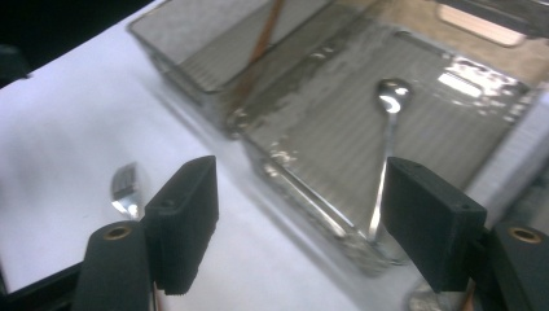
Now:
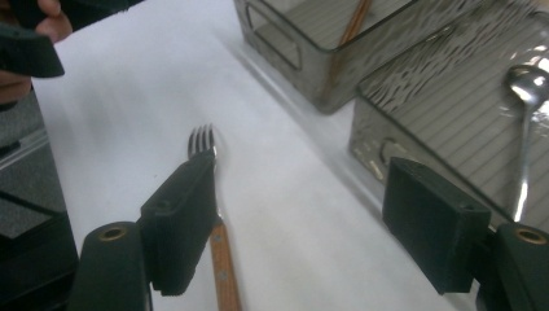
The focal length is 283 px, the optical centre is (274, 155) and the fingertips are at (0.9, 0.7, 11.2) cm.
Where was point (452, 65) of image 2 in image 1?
[336, 82]
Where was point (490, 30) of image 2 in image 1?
[362, 50]
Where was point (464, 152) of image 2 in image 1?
[342, 161]
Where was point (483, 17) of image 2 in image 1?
[353, 39]
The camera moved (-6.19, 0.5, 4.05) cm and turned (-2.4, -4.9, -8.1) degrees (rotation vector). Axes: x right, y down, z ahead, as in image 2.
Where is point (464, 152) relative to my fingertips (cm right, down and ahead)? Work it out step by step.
Same point in image 1: (342, 161)
Lens distortion: small
Without the rotation = (342, 161) rotated by (2.4, 4.9, 8.1) degrees = (367, 161)
Disparity in x = 367 - 464 = -97 px
Pixels from centre = 367 - 274 = 93 px
Depth = (focal length · move right - pixels from centre · move ahead) / disparity = (283 · (-6.19) - 93 · 4.05) / (-97) = (-1751.77 - 376.65) / (-97) = -2128.42 / (-97) = 21.9 cm
Right of the camera ≈ 14.9 cm
Down from the camera ≈ -0.3 cm
Offset = (right, down, depth) - fingertips = (14.9, -0.3, 21.9) - (0.9, 0.7, 11.2) = (14.0, -1.0, 10.7) cm
Would the fingertips close on that exact spot? no
